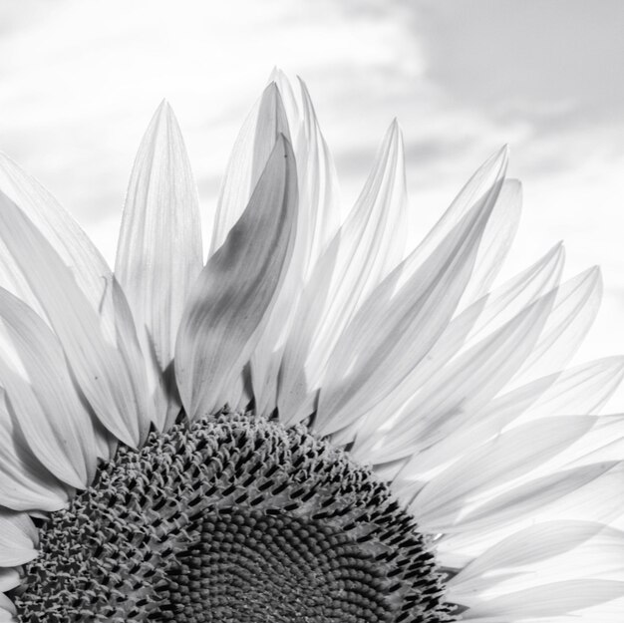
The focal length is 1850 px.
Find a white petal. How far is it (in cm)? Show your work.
Position in the image: (302, 256)
Edges: (263, 412), (302, 83)
Apparent size = √((302 − 263)² + (412 − 83)²) = 331 px
Physical size ≈ 8.1 cm
Distance = focal length × physical size ÷ apparent size = 1850 × 8.1 ÷ 331 = 45.3 cm
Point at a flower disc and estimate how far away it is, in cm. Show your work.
Position in the image: (233, 536)
Edges: (42, 536), (422, 536)
Apparent size = 422 − 42 = 380 px
Physical size ≈ 8.6 cm
Distance = focal length × physical size ÷ apparent size = 1850 × 8.6 ÷ 380 = 41.9 cm
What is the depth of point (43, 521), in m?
0.412
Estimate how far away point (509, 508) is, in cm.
48.6
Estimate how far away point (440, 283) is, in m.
0.457
